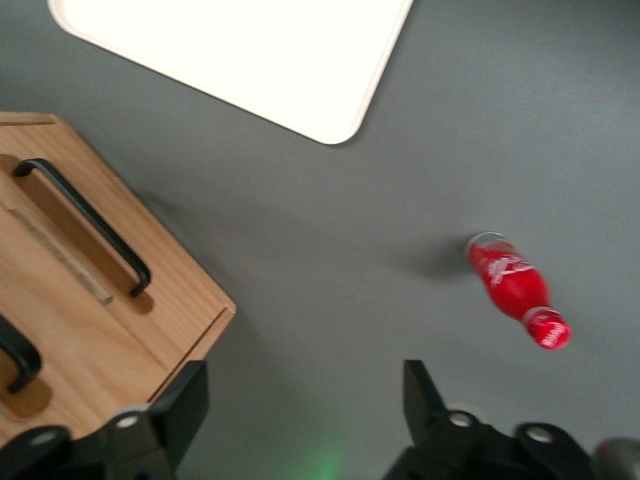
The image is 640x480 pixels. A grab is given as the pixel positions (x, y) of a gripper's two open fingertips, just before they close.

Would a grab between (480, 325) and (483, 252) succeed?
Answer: No

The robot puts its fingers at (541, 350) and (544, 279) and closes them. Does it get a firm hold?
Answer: Yes

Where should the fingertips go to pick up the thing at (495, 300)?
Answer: [[504, 321], [565, 300]]

